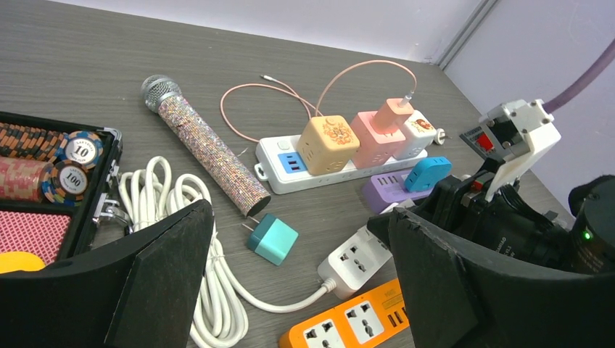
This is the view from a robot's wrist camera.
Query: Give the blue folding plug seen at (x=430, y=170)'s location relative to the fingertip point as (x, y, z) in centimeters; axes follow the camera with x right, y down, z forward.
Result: 17.6, -2.4, 29.1
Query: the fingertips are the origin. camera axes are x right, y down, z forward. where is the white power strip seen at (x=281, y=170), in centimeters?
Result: -3.1, -2.4, 25.6
